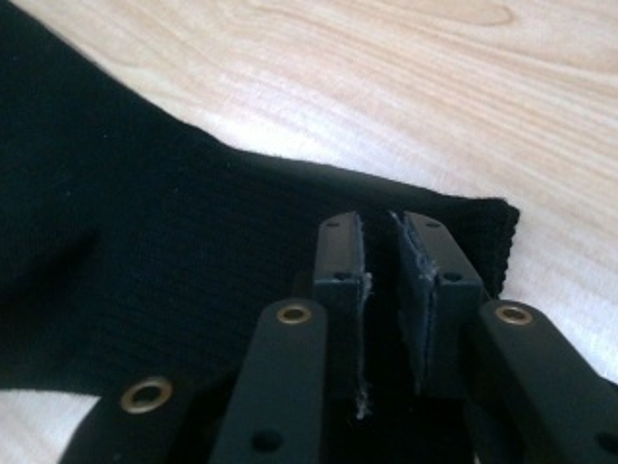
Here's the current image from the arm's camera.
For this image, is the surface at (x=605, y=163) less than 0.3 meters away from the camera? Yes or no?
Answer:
yes
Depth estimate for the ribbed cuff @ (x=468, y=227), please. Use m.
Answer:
0.097 meters or so.
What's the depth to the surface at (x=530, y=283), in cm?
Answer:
About 11.1 centimeters from the camera.
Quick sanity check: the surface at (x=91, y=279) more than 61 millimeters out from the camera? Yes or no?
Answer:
yes
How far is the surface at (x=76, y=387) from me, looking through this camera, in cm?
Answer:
It's about 9.3 centimeters away.
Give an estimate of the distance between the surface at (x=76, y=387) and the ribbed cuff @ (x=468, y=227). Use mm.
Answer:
Best guess: 94 millimeters.
